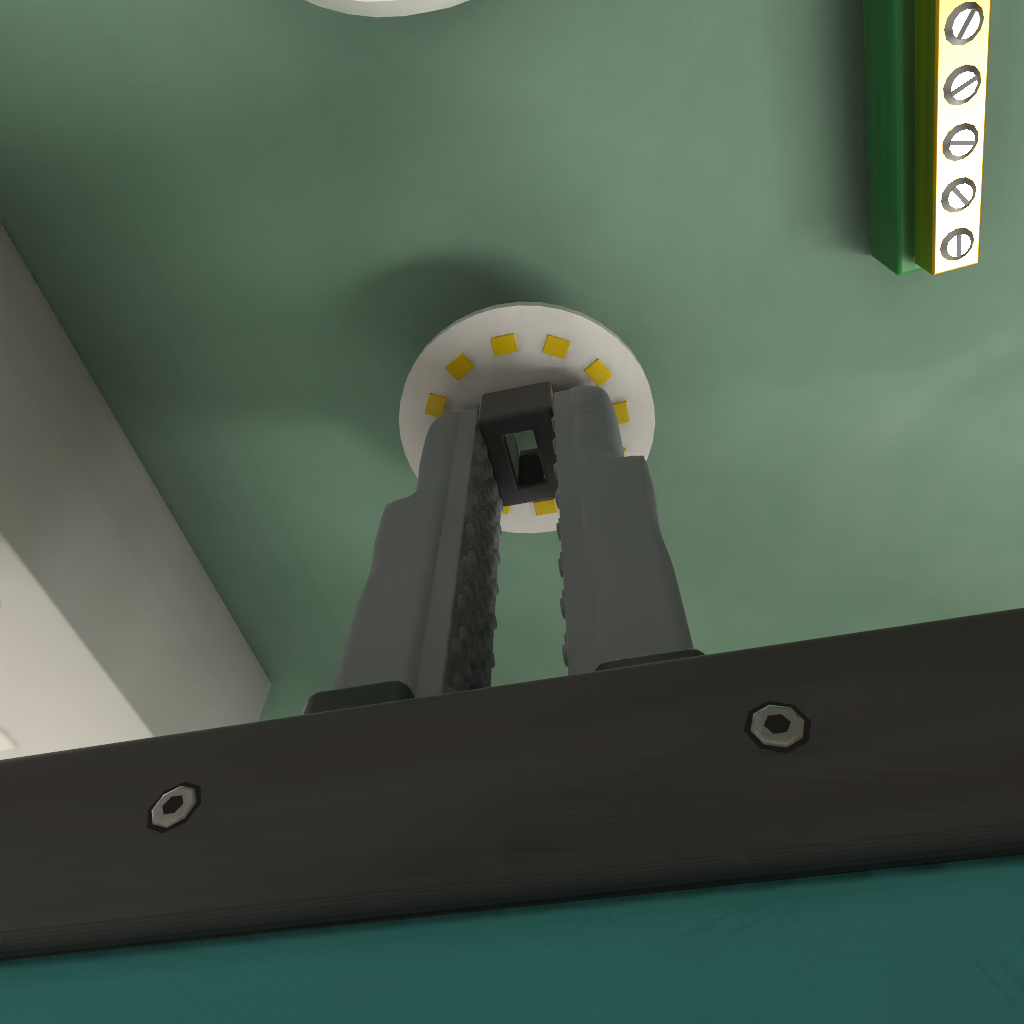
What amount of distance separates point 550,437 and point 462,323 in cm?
2.7

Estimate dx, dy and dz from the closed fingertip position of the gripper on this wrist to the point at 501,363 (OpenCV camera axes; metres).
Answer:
(-0.005, -0.015, -0.005)

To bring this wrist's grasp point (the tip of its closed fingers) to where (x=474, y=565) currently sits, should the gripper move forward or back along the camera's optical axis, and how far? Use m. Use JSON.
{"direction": "back", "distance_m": 0.038}

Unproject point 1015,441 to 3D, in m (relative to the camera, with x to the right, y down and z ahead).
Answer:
(0.119, -0.017, 0.180)

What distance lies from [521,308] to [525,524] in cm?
4.9

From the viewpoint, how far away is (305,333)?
0.550 feet

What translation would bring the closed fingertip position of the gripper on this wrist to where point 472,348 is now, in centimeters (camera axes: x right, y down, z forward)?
(-1.0, -1.7, -0.7)

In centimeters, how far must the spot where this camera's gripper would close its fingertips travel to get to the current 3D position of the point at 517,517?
2.2

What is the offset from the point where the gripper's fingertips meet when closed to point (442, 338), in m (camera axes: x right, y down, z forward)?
(-0.016, -0.019, -0.008)

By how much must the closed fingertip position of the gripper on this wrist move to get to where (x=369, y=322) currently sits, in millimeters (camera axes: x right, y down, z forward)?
(-34, -28, 14)

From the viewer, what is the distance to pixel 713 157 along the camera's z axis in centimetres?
14.6

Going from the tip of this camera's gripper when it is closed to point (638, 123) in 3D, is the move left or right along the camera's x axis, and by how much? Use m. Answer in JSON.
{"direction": "right", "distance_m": 0.021}

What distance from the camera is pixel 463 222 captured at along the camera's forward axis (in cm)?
15.4

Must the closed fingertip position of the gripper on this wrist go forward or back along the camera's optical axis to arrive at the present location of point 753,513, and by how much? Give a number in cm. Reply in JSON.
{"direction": "forward", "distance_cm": 4.1}

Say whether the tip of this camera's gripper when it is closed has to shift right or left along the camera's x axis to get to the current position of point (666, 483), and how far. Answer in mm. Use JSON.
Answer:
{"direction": "right", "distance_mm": 35}

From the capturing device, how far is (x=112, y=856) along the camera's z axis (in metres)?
0.06

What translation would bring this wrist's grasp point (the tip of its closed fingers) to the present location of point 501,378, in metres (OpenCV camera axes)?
(-0.005, -0.012, -0.003)

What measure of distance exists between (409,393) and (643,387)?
4.6 centimetres

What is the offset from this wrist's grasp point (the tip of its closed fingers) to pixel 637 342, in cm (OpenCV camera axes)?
(2.5, -2.4, 1.6)

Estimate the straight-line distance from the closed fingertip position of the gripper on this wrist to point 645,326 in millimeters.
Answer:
40
